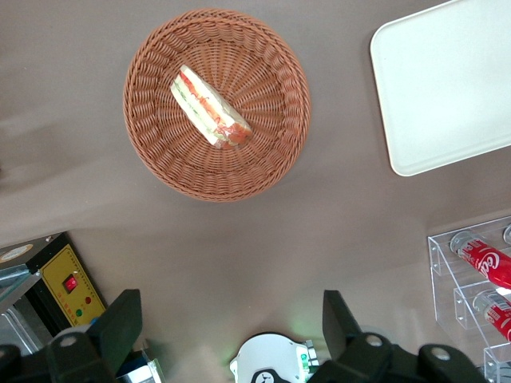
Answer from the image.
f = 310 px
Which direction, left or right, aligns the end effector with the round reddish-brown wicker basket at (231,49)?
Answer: left
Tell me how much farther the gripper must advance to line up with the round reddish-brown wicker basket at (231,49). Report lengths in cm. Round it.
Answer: 37
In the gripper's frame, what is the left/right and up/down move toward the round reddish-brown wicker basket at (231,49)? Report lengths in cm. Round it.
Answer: left by 3 / up by 23
